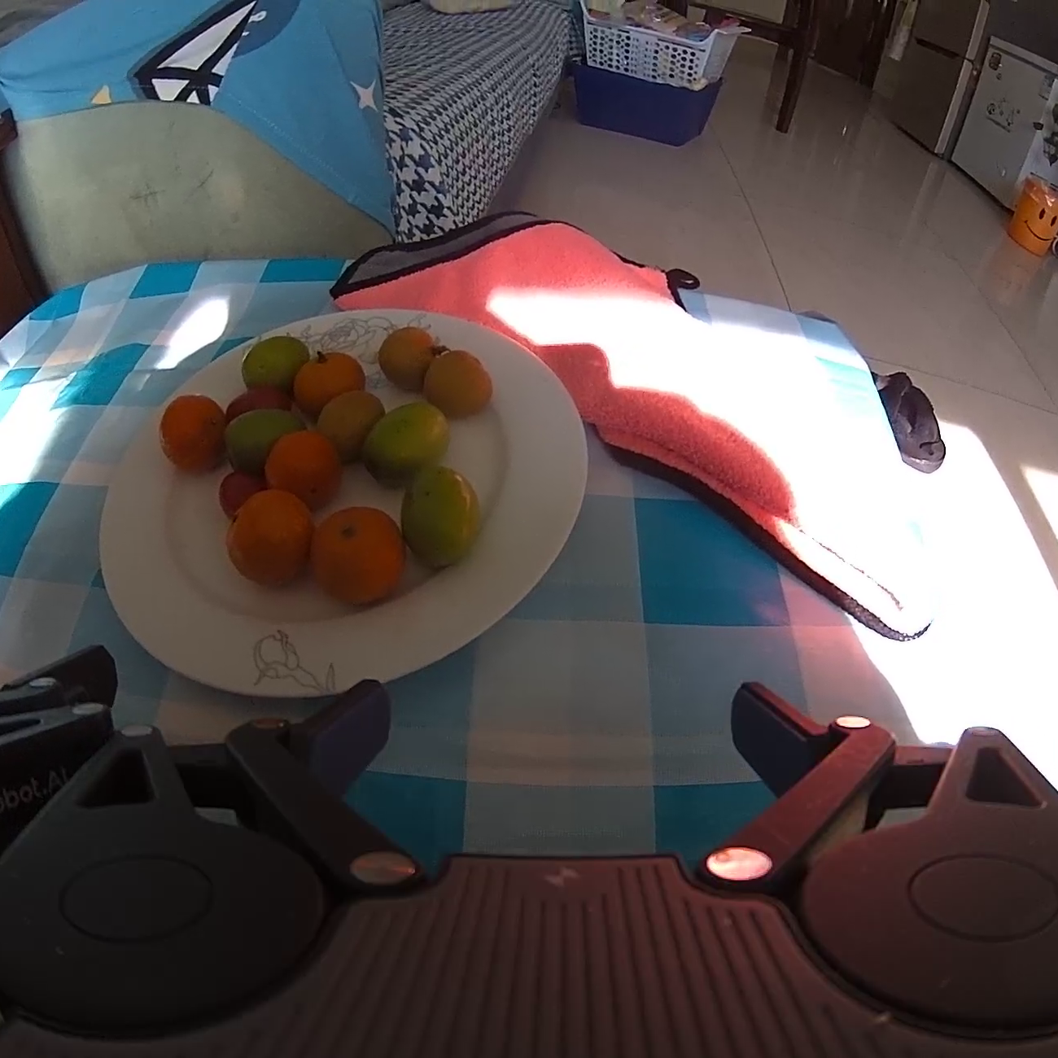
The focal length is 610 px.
the green fruit located at (x=439, y=509) breadth: 2.7 cm
3D distance between the pink towel located at (x=710, y=402) and the plate located at (x=231, y=633): 20.4 cm
